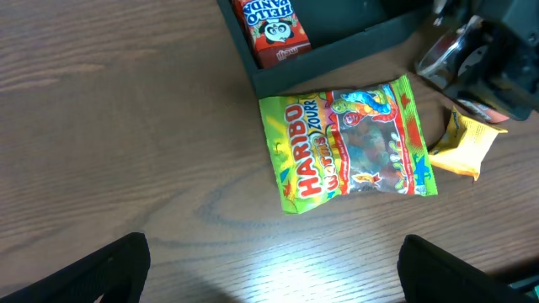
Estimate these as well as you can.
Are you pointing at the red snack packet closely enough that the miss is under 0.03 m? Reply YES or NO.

NO

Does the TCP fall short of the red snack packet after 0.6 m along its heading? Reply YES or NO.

NO

